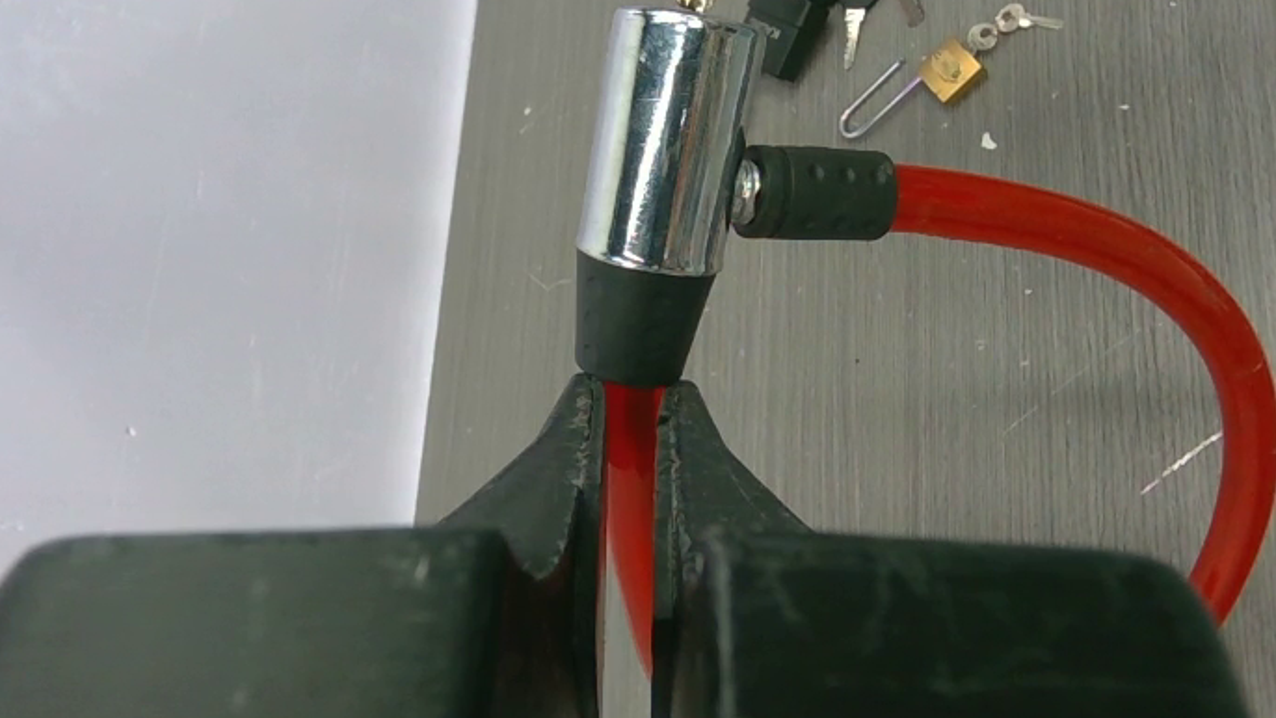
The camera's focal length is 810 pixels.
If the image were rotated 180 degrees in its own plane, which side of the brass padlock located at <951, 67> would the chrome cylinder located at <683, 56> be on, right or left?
right
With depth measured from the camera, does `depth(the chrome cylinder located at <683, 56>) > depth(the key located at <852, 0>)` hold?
no
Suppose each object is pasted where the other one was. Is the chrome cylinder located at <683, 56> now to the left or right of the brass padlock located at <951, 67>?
right
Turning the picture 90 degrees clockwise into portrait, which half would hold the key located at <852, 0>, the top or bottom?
bottom
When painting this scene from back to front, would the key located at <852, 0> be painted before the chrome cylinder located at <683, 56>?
yes
